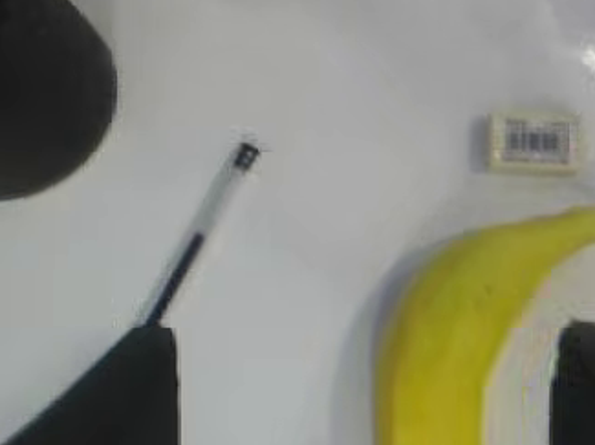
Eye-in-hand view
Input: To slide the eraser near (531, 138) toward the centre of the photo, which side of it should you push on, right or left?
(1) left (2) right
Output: (2) right
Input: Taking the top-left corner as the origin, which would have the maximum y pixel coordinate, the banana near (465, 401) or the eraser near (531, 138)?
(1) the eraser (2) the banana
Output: (2) the banana
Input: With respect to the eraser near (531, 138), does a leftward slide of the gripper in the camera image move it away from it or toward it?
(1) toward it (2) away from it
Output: (2) away from it
